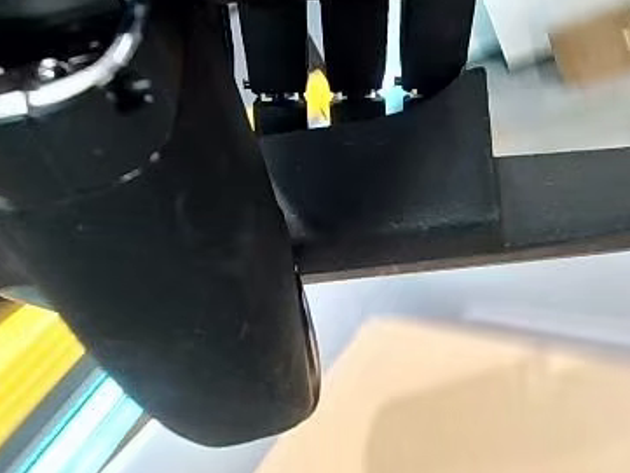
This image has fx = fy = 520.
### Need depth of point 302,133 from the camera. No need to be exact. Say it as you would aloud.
twelve centimetres

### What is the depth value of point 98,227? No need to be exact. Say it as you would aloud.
seven centimetres

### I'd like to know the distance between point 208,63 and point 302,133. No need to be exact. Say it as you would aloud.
five centimetres

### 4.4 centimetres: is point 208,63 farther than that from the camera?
yep

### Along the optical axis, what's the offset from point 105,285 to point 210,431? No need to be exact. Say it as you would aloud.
three centimetres

